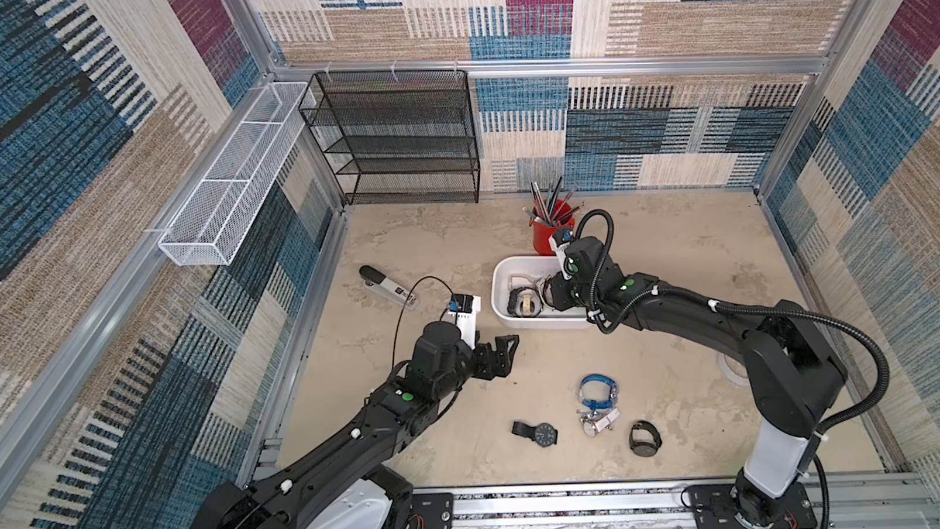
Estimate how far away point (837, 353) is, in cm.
98.4
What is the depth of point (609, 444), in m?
0.825
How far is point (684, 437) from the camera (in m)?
0.832
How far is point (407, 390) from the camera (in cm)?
65.6
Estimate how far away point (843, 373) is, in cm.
50.6
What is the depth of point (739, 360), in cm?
52.6
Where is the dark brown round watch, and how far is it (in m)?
(643, 448), 0.797 m
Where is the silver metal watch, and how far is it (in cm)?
(593, 423), 81.6 cm
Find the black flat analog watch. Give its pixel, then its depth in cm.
(544, 434), 82.9 cm
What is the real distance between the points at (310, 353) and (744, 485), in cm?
85.6
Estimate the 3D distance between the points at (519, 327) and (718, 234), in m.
0.576
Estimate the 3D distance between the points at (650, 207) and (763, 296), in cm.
35.7
